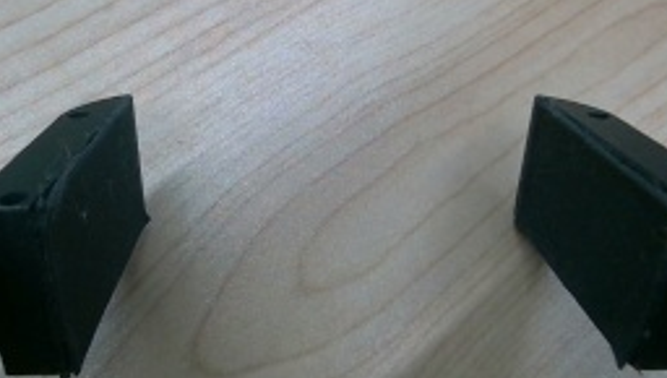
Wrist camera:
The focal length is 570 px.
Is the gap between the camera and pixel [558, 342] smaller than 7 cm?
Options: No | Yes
No
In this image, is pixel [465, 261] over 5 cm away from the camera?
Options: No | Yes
Yes
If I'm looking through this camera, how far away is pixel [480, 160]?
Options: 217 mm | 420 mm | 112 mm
112 mm
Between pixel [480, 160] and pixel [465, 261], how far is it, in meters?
0.021 m.
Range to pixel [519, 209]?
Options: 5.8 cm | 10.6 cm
10.6 cm
